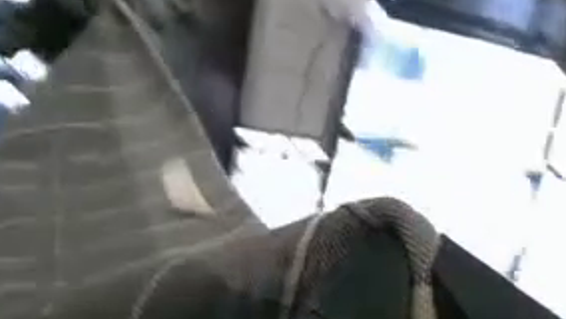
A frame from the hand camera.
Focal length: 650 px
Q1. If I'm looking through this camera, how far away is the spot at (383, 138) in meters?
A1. 3.66 m.

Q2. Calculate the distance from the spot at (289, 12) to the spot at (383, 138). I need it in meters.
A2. 0.92 m.

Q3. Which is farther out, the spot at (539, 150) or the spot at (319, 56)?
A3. The spot at (539, 150).

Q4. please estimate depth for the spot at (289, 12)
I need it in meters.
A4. 3.24 m.

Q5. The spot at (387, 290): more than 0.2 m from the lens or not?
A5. No.

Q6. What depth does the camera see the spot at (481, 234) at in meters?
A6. 3.89 m.

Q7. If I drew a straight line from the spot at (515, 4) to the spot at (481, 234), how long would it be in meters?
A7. 1.39 m.

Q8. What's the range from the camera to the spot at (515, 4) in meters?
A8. 3.60 m.

